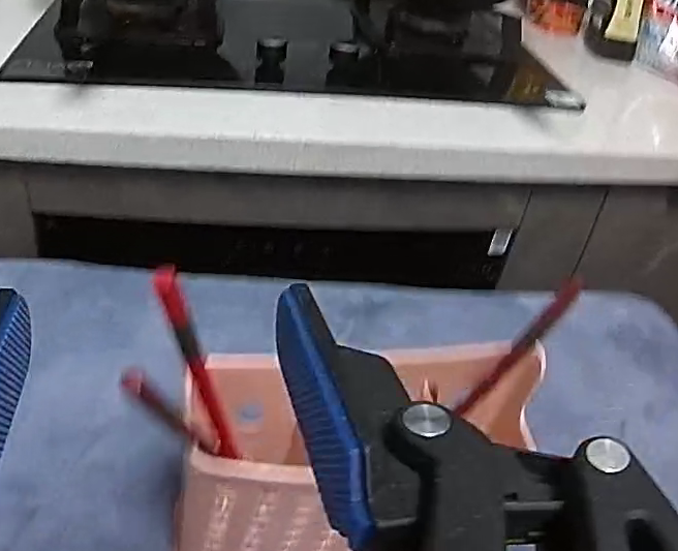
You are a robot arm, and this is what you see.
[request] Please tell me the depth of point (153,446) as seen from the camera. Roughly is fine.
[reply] 41 centimeters from the camera.
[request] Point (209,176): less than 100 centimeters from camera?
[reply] yes
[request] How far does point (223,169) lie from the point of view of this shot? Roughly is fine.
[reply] Its depth is about 65 centimeters.
